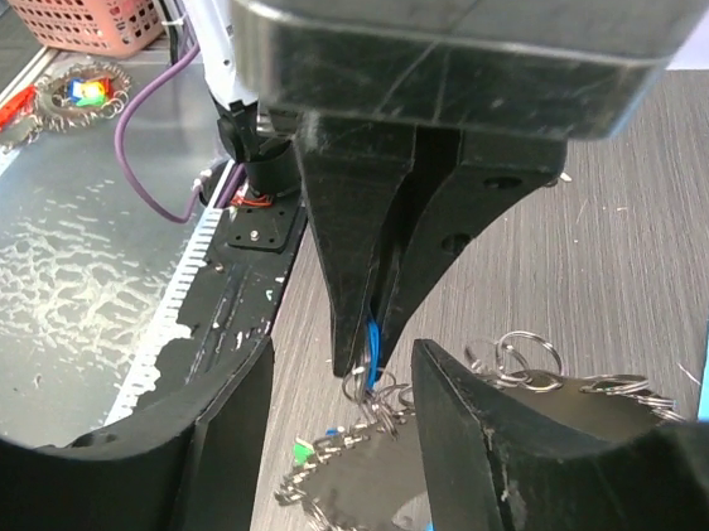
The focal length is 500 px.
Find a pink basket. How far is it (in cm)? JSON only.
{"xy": [99, 18], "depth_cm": 75.5}
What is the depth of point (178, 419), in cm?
8.4
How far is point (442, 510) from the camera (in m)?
0.104
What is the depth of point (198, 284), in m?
0.536
